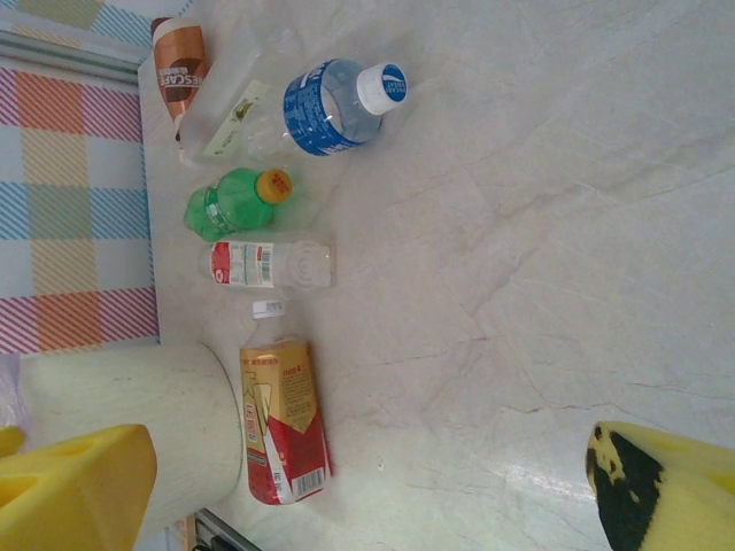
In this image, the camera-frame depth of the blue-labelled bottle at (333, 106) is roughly 31.5 centimeters.
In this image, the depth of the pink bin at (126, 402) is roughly 50.0 centimeters.
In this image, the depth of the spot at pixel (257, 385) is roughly 40.3 centimeters.
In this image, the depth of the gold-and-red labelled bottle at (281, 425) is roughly 39.7 centimeters.
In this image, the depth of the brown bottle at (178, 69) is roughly 52.4 centimeters.
